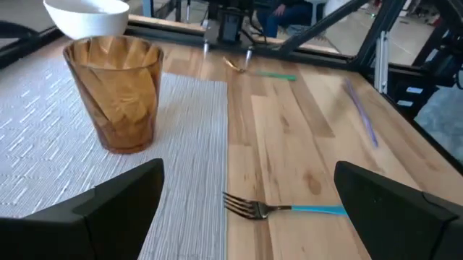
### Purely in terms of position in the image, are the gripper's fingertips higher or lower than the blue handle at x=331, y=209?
Higher.

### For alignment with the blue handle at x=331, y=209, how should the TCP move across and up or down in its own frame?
10.1 cm to the right, then 11.8 cm down.

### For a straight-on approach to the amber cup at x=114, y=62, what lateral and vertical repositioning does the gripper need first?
14.8 cm to the left, then 4.0 cm up.

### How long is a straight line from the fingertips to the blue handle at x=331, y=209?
Around 19.7 cm.

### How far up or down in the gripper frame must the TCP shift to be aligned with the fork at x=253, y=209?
10.5 cm down.

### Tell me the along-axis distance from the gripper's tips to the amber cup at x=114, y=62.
Around 18.3 cm.

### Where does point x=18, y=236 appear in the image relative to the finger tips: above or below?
Below.

